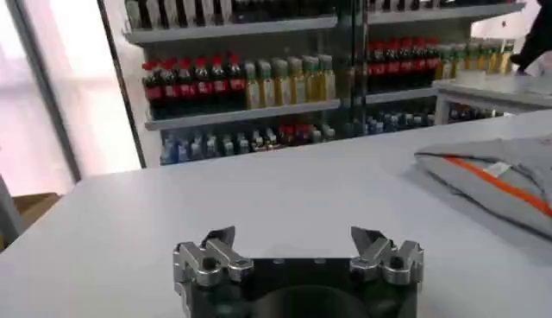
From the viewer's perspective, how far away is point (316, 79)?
1.317m

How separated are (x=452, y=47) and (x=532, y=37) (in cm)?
29.3

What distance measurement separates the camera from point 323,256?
0.276 metres

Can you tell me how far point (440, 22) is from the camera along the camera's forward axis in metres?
1.679

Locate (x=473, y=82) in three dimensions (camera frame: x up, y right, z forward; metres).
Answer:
(0.320, 0.788, 1.128)

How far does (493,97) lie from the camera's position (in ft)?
3.207

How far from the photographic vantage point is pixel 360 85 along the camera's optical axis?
48.10 inches

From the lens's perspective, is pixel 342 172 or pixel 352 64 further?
pixel 352 64

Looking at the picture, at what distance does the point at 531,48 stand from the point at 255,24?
1.186m

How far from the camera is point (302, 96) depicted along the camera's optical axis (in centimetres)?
132.1

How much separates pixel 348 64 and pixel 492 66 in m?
0.837

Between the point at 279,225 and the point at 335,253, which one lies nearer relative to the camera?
the point at 335,253

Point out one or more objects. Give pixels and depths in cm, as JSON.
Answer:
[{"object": "shirt", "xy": [500, 178], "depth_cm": 34.1}]

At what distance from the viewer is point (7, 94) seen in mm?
1658

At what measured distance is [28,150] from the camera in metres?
1.780

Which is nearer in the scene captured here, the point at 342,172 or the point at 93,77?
the point at 342,172

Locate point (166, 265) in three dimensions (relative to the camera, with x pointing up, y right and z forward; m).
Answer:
(-0.102, -0.110, 0.280)

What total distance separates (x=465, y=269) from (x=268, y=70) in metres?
1.158
